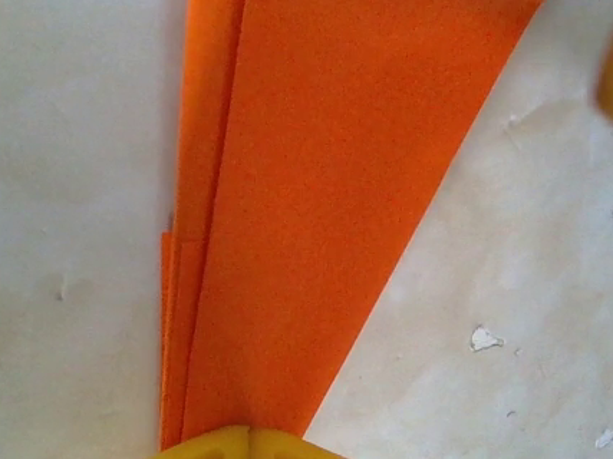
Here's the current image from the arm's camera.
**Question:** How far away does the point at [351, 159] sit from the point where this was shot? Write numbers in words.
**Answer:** nine centimetres

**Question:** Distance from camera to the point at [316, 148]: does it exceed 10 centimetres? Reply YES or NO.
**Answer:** NO

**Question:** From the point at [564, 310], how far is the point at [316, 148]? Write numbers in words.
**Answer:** nine centimetres

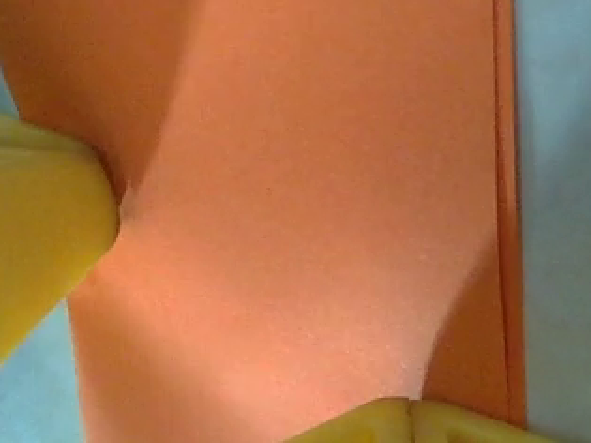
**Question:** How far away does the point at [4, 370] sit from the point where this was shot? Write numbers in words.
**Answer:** nineteen centimetres

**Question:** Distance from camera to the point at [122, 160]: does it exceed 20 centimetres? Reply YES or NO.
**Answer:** NO

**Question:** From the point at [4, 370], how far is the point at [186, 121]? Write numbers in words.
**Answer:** eleven centimetres

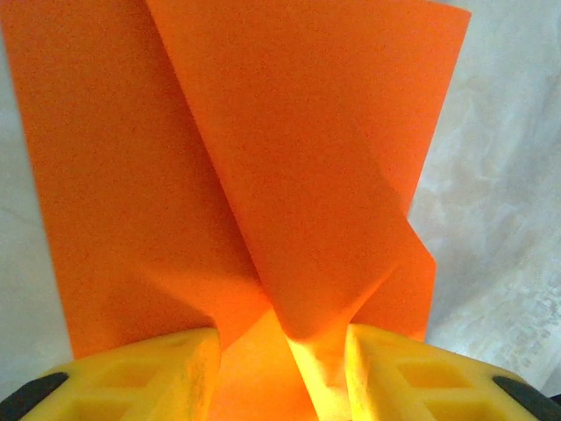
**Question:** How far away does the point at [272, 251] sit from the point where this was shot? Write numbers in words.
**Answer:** eight centimetres

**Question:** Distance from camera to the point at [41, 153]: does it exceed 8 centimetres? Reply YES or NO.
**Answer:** NO

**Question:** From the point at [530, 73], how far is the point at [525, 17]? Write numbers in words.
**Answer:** two centimetres

